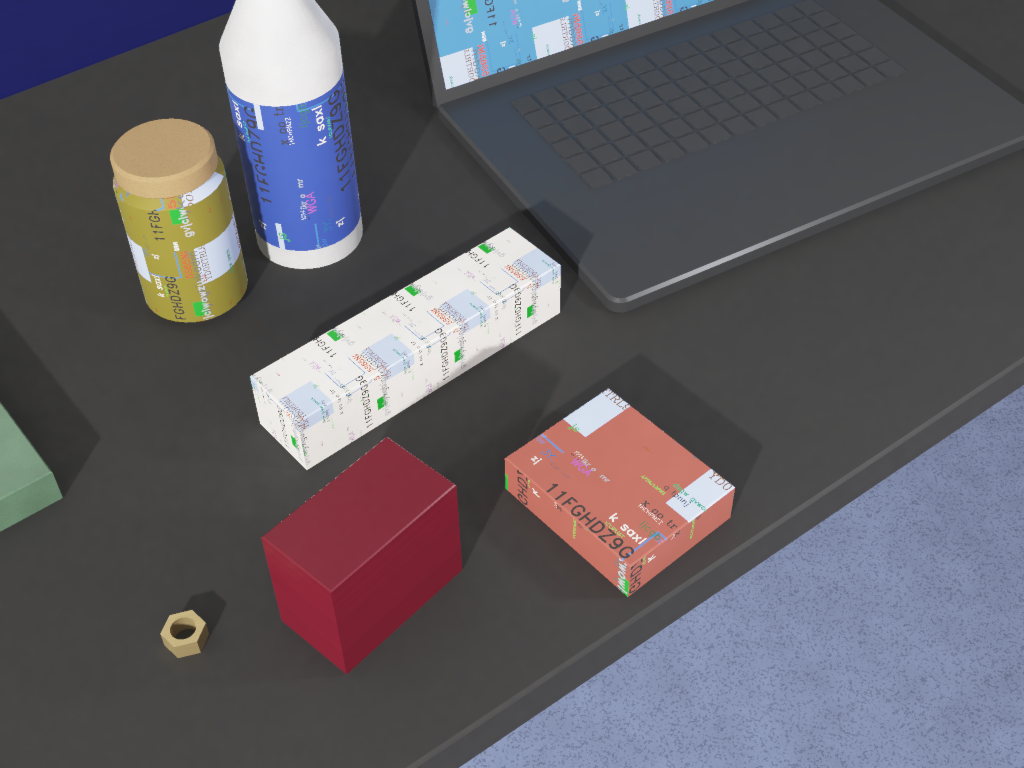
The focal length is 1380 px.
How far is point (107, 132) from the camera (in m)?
0.976
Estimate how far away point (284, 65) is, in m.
0.768
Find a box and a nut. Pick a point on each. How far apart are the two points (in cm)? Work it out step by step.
Box: at (618, 490), depth: about 71.3 cm
Nut: at (179, 625), depth: about 68.7 cm
Gap across the image: about 22.9 cm
Depth gap = 71.3 - 68.7 = 2.6 cm
Distance = sqrt(gap across the image^2 + depth gap^2) = sqrt(22.9^2 + 2.6^2) = 23.0 cm
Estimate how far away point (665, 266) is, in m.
0.852
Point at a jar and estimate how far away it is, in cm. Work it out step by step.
Pixel: (179, 219)
Edges: (154, 120), (204, 320)
Span in pixels = sqrt((204 - 154)^2 + (320 - 120)^2) = 206 px
Physical span: about 12.1 cm
Distance = focal length * physical span / span in pixels = 1380 * 12.1 / 206 = 81.1 cm
